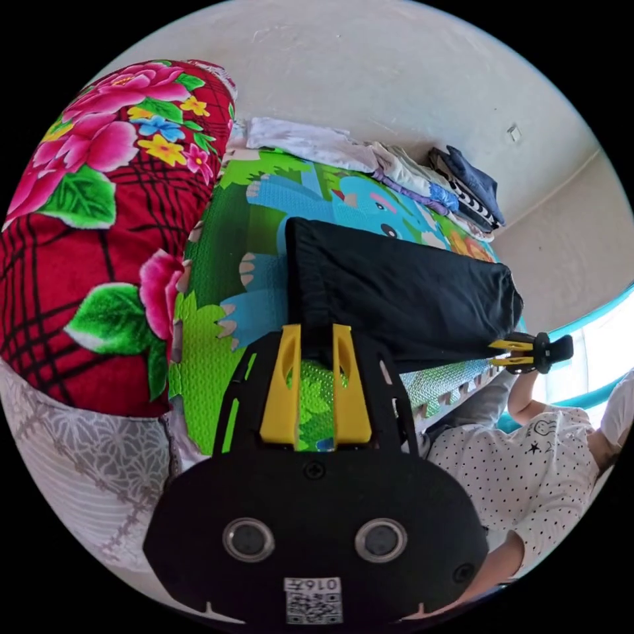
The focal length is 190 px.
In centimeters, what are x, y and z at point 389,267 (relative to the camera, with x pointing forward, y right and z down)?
(30.2, 12.4, -9.6)

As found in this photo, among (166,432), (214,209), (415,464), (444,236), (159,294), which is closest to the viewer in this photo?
(415,464)

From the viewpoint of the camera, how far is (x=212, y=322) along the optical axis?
17.9 centimetres

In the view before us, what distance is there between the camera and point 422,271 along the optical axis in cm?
33.2

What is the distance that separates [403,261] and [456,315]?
175 millimetres

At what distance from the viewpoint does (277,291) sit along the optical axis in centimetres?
22.1

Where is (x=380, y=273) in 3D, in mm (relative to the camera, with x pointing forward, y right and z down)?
(290, 102, -81)

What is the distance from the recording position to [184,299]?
0.17 meters

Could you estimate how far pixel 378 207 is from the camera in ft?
1.31

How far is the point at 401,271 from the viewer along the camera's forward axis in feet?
1.00

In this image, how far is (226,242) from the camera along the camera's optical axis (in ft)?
0.71

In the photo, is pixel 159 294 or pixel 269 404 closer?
pixel 269 404

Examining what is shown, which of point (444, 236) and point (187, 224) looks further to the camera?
point (444, 236)

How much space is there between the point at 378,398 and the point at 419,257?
37.1 centimetres

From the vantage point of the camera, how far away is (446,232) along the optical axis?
0.53 m

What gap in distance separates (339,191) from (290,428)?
459 mm

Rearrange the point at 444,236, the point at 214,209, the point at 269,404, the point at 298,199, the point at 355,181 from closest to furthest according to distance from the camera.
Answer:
the point at 269,404 < the point at 214,209 < the point at 298,199 < the point at 355,181 < the point at 444,236

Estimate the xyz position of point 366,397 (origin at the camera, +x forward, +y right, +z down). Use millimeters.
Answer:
(74, 21, 32)

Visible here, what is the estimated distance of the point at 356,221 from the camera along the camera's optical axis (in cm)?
34.1

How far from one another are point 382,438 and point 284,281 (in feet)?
0.68

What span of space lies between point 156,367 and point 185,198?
6.89 inches

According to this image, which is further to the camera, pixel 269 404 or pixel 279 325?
pixel 279 325

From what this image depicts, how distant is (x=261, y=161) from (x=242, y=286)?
347mm
